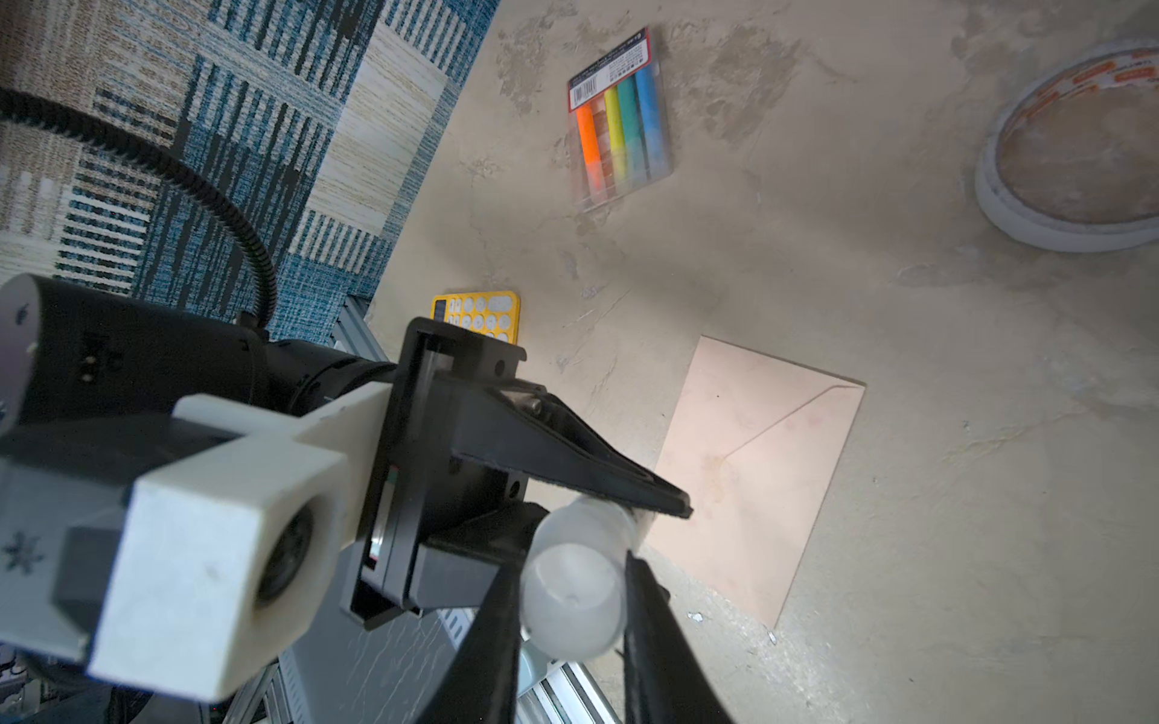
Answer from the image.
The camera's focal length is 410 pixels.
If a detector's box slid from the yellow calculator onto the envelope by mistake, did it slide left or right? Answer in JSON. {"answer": "right"}
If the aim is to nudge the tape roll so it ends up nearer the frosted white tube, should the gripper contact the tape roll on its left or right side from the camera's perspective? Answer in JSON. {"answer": "right"}
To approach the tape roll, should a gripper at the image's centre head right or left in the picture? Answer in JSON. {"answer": "right"}
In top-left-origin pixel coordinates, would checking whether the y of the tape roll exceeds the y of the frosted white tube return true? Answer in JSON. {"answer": "no"}
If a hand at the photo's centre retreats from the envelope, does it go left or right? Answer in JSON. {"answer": "left"}
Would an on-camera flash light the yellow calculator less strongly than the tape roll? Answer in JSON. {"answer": "yes"}
